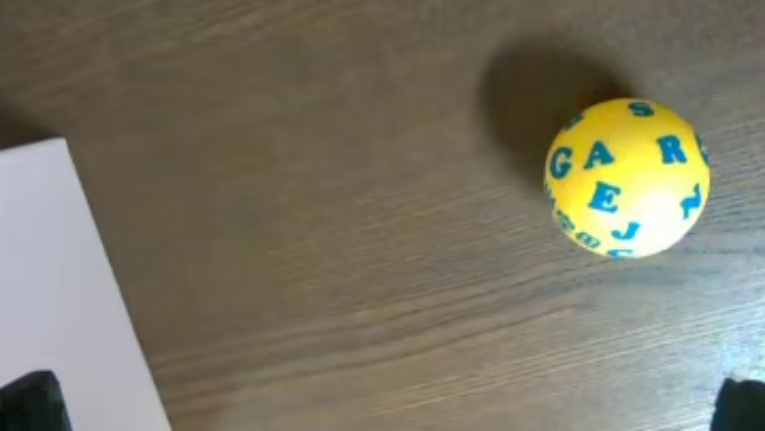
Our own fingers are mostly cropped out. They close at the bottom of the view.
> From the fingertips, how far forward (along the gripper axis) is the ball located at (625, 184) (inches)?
6.4 in
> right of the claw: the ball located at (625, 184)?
yes
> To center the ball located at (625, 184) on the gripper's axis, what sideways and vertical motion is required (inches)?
3.3 in right; 1.8 in down
